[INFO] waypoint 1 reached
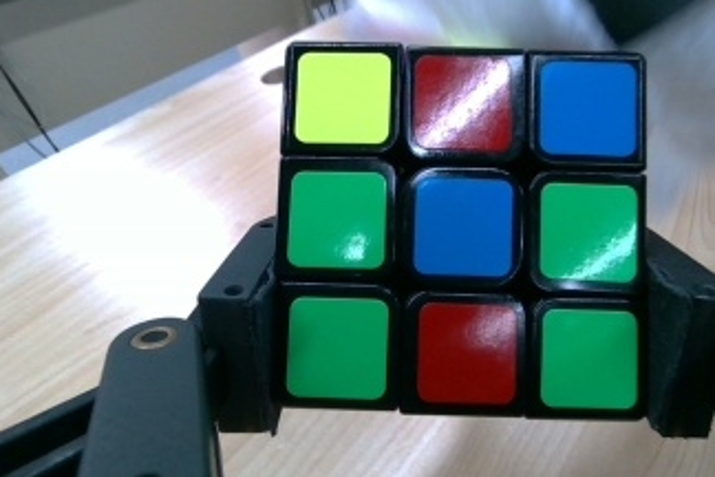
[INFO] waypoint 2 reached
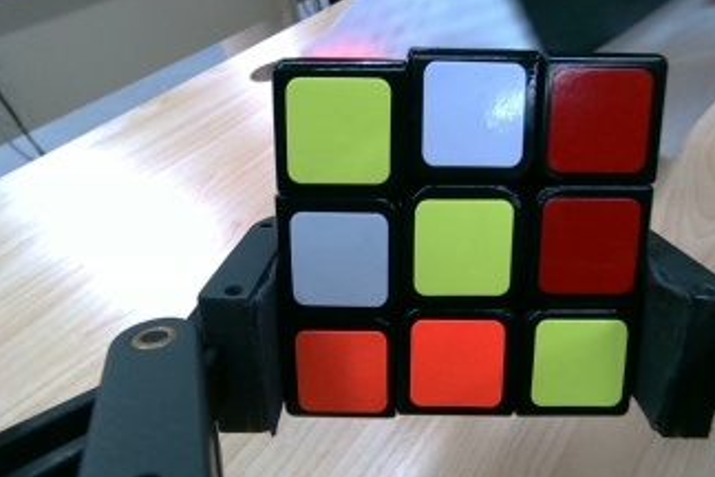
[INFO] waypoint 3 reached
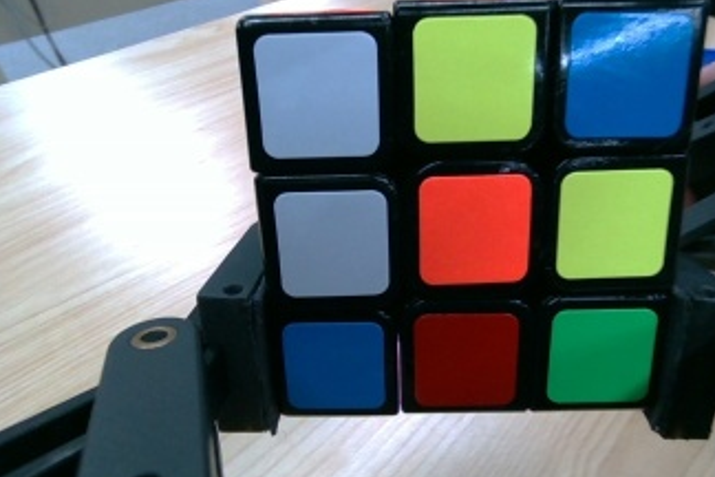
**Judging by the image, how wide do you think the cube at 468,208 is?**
1.7 cm.

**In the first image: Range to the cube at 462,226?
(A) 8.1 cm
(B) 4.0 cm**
A

